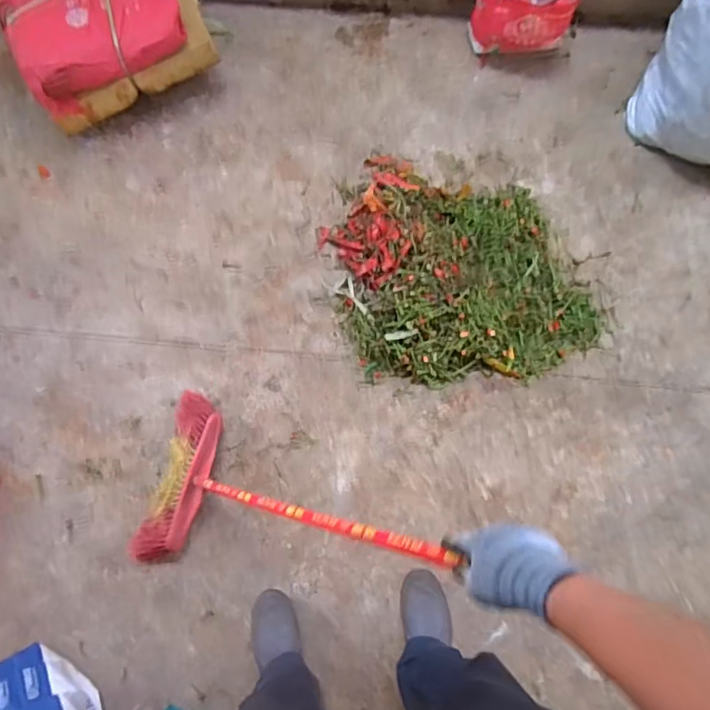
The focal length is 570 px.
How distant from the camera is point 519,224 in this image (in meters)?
1.326

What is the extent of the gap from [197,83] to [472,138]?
27.37 inches

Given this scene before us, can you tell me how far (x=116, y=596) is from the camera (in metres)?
1.159

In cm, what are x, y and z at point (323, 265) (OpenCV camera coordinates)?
(-7.6, -20.9, 134.4)

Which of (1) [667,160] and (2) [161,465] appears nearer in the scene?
(2) [161,465]

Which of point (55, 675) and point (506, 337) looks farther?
point (506, 337)

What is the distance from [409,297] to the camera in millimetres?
1241

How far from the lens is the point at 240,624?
116.3cm

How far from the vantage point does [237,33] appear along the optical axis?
144.7cm

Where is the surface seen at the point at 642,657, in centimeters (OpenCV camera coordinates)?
(20.0, 21.2, 39.6)

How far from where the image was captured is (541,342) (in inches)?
50.91

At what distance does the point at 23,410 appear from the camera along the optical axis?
4.064 ft

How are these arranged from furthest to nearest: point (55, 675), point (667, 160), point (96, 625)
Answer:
point (667, 160) → point (96, 625) → point (55, 675)

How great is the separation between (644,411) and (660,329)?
0.193 meters

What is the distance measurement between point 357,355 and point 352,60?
759mm

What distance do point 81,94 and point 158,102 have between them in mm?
190

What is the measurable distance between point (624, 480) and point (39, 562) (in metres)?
1.276

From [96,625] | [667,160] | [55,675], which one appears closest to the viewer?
[55,675]

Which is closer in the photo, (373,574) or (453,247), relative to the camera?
(373,574)

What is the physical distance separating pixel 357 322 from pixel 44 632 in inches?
37.07

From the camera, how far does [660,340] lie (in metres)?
1.314

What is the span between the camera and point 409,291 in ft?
4.081

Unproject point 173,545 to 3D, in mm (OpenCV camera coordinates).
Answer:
(-377, 395, 1134)
